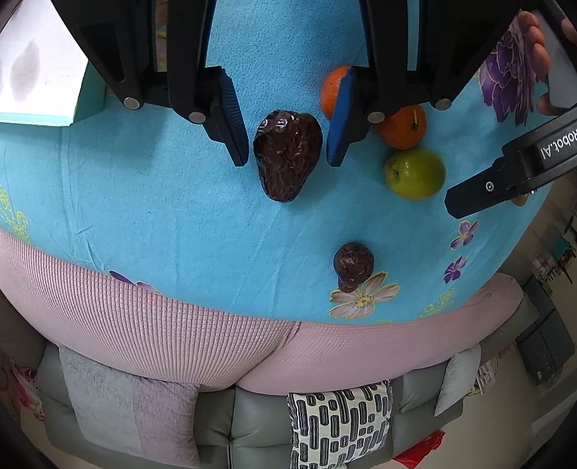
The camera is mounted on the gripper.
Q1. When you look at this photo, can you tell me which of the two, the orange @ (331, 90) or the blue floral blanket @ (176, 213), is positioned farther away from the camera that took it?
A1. blue floral blanket

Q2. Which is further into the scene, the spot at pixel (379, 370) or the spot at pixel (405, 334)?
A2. spot at pixel (379, 370)

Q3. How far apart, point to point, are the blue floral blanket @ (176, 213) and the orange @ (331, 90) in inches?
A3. 5.1

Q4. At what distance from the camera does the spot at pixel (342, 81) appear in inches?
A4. 2.8

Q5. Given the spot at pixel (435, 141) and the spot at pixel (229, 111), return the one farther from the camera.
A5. spot at pixel (435, 141)

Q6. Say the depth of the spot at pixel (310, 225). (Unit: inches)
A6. 6.7

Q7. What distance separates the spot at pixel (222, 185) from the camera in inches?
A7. 5.6

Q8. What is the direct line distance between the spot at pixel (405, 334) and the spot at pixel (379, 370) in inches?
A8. 8.1

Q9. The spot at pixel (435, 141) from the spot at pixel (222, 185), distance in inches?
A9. 6.3

